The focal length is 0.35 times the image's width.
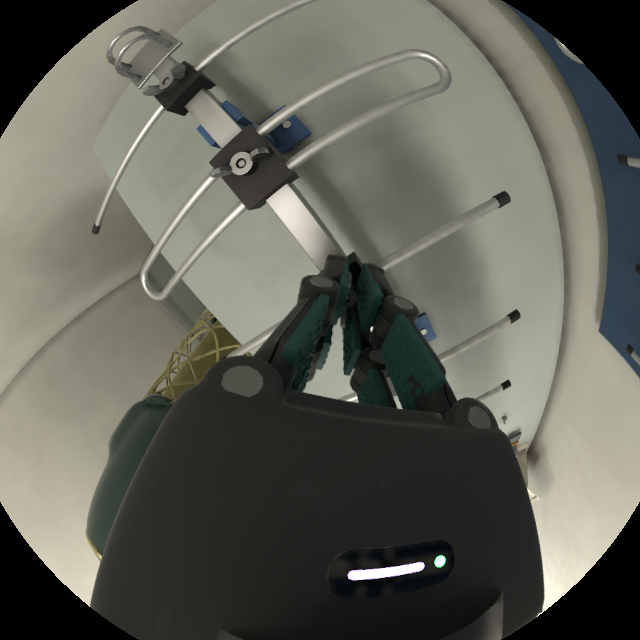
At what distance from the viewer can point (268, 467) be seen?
0.084ft

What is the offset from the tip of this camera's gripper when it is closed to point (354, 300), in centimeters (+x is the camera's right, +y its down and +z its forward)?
(0.7, -0.6, 1.1)

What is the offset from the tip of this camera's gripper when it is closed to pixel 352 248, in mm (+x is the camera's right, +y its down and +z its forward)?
(24, -78, 123)

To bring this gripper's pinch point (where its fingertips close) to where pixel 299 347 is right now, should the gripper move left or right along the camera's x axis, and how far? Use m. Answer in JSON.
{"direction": "left", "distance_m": 0.020}

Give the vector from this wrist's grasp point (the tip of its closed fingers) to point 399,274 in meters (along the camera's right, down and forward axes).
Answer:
(0.085, -0.050, 0.134)

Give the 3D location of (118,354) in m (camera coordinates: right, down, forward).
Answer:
(-1.090, 0.187, 0.839)

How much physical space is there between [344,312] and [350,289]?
0.015m

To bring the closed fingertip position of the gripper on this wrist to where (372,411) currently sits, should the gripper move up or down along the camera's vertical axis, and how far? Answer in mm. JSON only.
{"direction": "down", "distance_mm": 27}

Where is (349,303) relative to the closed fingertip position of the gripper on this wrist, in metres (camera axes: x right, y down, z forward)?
(0.004, -0.004, 0.012)

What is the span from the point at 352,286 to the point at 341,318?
2.2 centimetres

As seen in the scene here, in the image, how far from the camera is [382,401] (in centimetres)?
8.2

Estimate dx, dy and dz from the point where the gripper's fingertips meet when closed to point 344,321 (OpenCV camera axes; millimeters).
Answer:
(0, 8, 10)

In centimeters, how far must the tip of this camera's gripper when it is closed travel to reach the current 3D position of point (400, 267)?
16.5

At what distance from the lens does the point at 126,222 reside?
58.9 cm

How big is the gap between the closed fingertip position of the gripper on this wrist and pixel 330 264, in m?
0.029

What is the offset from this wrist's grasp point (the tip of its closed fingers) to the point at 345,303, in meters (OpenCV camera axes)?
(0.001, -0.004, 0.013)

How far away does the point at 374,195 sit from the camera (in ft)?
0.705

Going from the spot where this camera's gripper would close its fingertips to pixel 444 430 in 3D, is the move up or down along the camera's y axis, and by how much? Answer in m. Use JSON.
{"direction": "down", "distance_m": 0.030}

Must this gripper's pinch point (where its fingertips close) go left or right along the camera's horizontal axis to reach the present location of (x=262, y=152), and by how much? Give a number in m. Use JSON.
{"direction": "left", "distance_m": 0.045}
